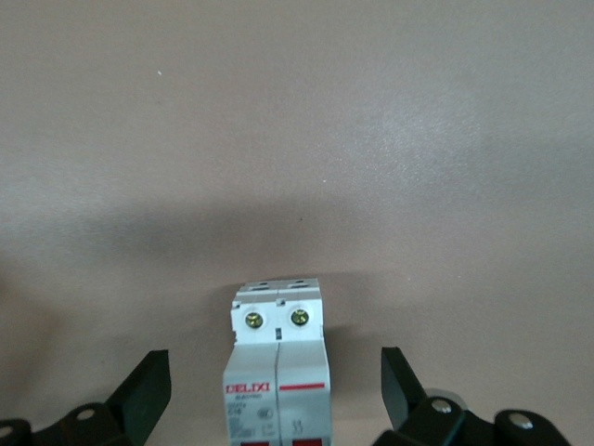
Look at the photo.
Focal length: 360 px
distance from fingertips to the white rectangular circuit breaker at pixel (277, 373): 4.2 centimetres
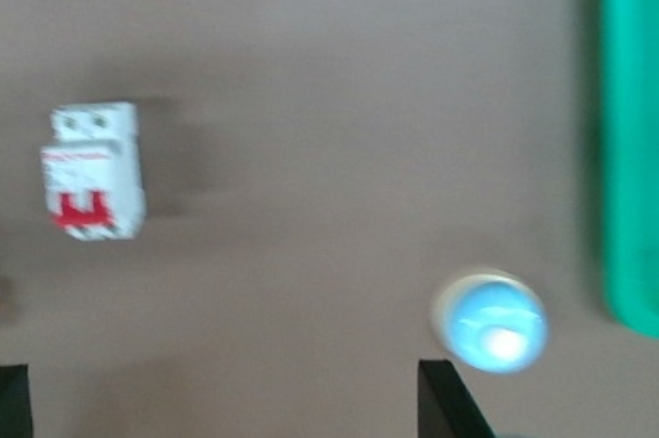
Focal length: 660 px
distance from fingertips to the white rectangular circuit breaker at pixel (95, 196): 21.9 centimetres
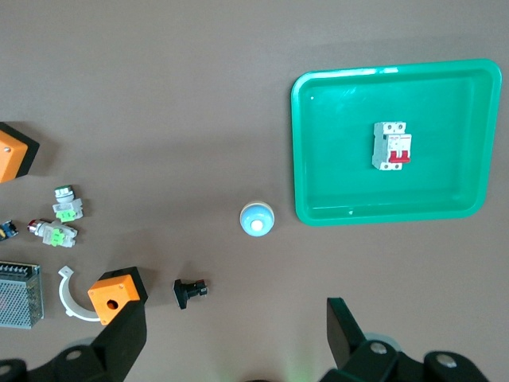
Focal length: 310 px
distance from fingertips to the white rectangular circuit breaker at pixel (393, 142): 40.8 centimetres
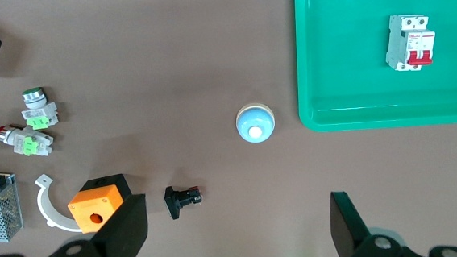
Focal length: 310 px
distance from fingertips to the white rectangular circuit breaker at pixel (410, 47): 34.9 centimetres
